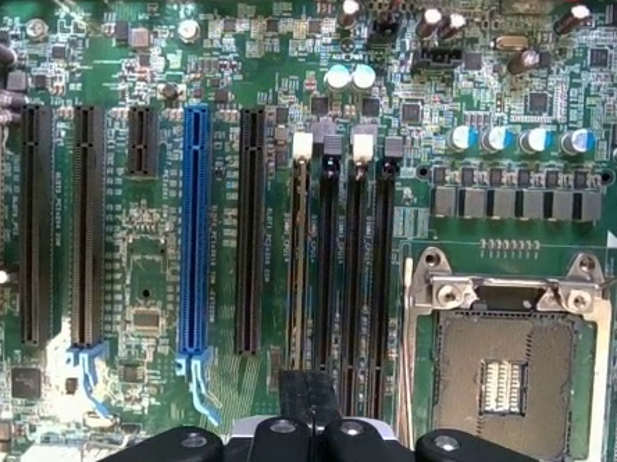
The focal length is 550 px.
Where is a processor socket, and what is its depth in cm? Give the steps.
Location: (505, 379)
Edges: (399, 362), (610, 368)
Span in pixels = sqrt((610 - 399)**2 + (368 - 362)**2) = 211 px
Real span ~ 7.9 cm
Depth = focal length * real span / span in pixels = 550 * 7.9 / 211 = 20.6 cm
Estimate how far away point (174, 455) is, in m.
0.098
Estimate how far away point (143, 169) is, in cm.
19.6
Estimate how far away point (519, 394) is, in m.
0.201
